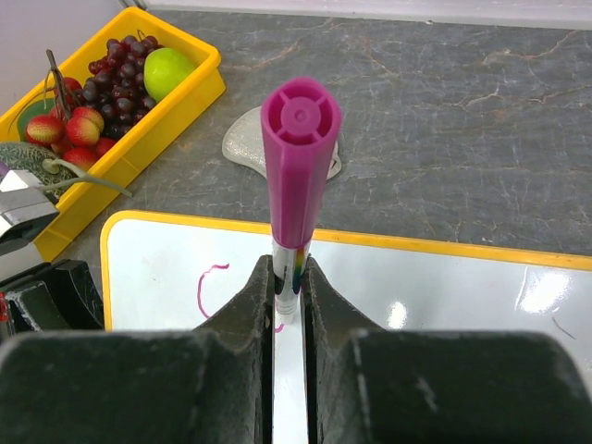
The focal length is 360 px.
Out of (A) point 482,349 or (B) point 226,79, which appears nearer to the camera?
(A) point 482,349

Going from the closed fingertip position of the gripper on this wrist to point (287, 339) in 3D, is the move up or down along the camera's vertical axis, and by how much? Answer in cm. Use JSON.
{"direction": "down", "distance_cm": 4.5}

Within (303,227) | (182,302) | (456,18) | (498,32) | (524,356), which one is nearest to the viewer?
(524,356)

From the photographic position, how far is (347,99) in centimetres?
46.0

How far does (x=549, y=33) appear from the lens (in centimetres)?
42.3

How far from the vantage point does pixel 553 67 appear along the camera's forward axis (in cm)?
40.3

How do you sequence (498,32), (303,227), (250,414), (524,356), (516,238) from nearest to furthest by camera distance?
(524,356), (250,414), (303,227), (516,238), (498,32)

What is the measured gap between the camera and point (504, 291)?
16.1 cm

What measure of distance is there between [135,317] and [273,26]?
1.621 ft

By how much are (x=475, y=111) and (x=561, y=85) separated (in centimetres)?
9.1

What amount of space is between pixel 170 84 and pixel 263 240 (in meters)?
0.375

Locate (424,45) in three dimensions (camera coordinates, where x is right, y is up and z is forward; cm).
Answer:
(16.9, 23.0, 46.6)

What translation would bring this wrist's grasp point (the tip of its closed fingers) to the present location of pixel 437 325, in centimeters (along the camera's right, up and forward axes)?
(7.1, -3.1, 2.2)

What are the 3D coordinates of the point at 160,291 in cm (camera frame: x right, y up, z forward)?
(-8.6, -4.5, 23.3)

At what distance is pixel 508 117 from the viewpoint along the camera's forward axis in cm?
39.2

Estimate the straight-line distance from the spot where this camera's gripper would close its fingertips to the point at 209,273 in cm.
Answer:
8.6

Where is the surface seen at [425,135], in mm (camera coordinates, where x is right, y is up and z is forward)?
(148, 99, 409)

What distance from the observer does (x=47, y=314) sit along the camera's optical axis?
23.4 cm

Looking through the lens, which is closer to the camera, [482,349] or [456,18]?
[482,349]

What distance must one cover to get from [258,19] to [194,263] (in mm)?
500

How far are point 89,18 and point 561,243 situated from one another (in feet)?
2.651

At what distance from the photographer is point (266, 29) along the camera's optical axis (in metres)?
0.562

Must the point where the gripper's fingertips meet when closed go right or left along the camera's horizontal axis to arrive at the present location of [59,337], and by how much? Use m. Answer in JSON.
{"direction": "left", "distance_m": 0.020}

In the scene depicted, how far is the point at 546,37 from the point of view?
0.422 m

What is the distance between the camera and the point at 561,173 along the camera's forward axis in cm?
35.1

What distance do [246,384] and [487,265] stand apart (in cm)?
14.7

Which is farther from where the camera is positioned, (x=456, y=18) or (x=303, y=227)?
(x=456, y=18)
